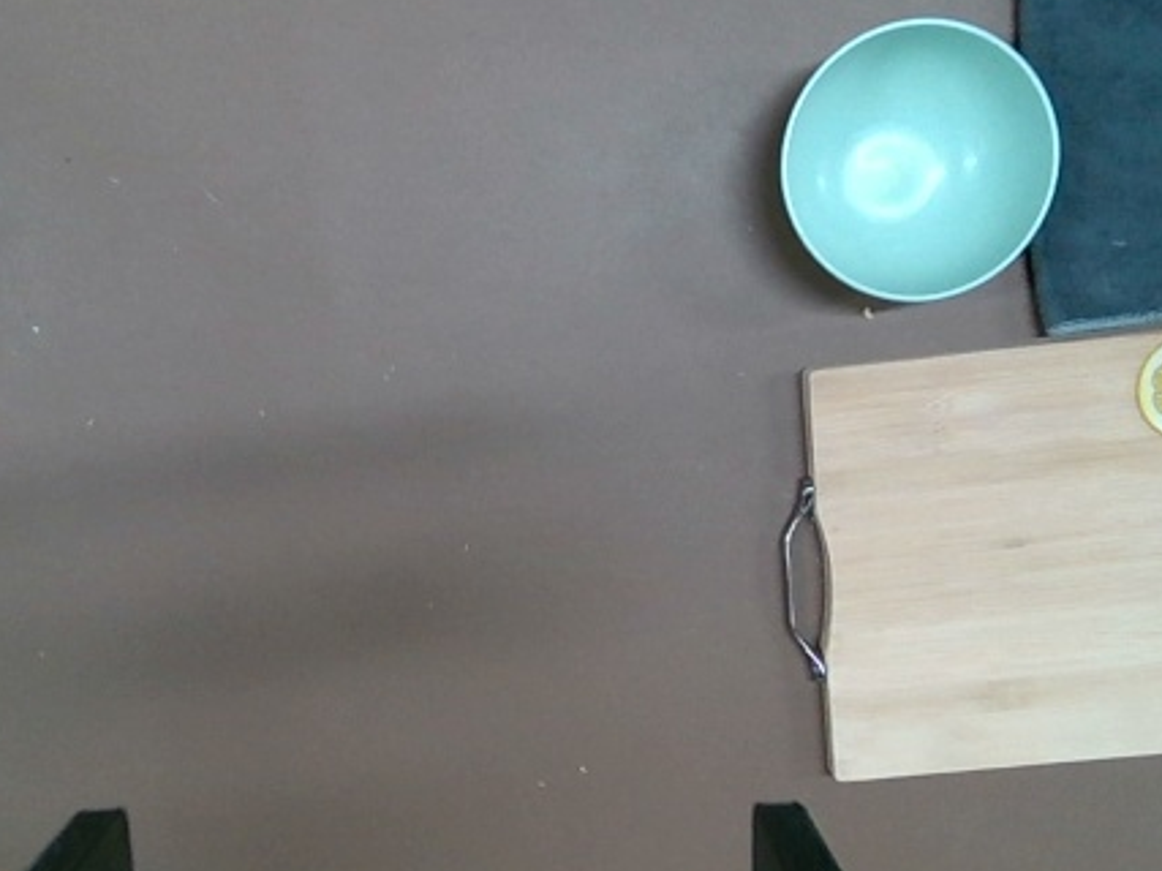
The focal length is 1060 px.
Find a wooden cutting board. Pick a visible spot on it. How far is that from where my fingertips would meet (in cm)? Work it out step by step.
Where the fingertips would meet: at (445, 823), depth ≈ 16.4 cm
Wooden cutting board: at (1049, 564), depth ≈ 57.3 cm
Ahead = object depth - fingertip depth = 57.3 - 16.4 = 40.9 cm
Right of the fingertips ≈ 30.3 cm
Down from the fingertips ≈ 0.9 cm
Straight-line distance = √(ahead² + right² + down²) = √(40.9² + 30.3² + 0.9²) = 50.9 cm
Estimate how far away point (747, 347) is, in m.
0.574
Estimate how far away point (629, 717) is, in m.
0.605
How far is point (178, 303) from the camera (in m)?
0.581
